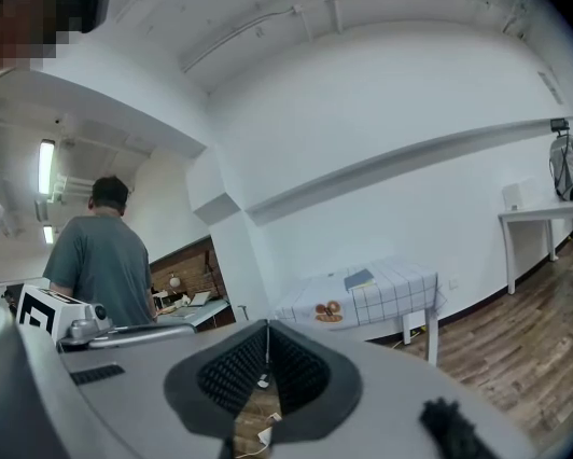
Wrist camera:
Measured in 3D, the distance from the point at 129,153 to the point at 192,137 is 172.7 centimetres.
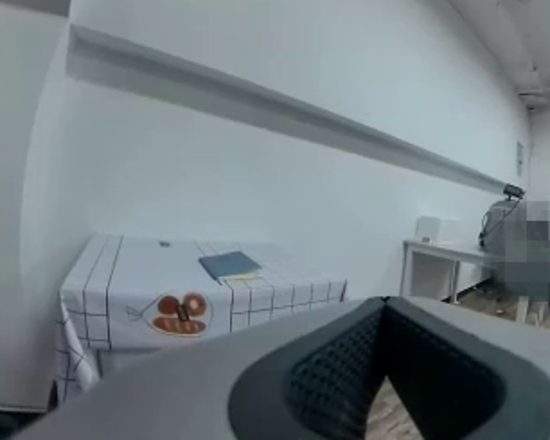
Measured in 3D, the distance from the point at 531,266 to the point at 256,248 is 123.4 centimetres.
